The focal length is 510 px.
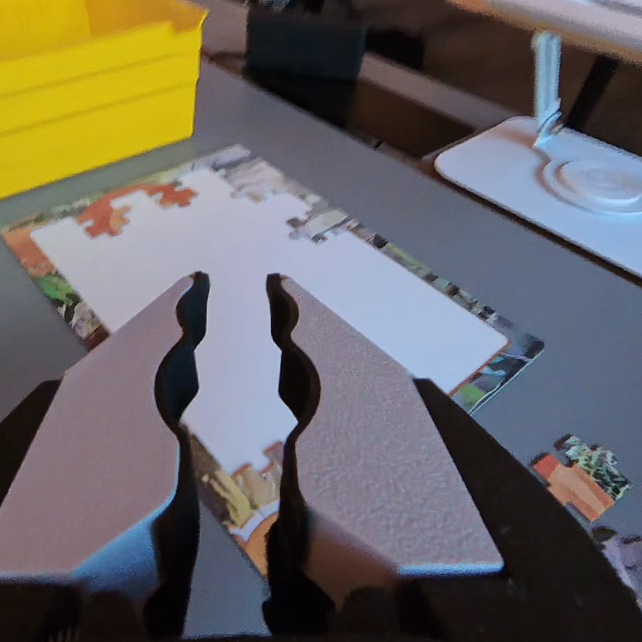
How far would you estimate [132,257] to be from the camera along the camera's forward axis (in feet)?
1.086

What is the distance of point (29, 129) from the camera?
0.340 m

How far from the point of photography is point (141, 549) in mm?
65

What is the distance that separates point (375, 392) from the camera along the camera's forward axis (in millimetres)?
95

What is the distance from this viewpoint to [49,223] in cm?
34.4

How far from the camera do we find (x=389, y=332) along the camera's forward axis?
31.8cm

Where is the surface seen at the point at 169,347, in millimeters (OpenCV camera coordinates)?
(-31, 5, 100)

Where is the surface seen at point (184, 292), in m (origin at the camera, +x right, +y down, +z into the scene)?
(-0.033, -0.007, 0.119)

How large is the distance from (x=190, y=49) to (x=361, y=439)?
0.407 meters

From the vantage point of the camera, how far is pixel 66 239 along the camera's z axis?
0.336 metres

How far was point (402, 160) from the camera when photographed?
48.3cm

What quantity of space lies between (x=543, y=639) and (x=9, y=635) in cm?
6.0

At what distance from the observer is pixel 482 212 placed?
0.425 m

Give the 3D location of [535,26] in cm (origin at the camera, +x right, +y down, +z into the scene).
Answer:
(13.7, -19.4, 36.2)
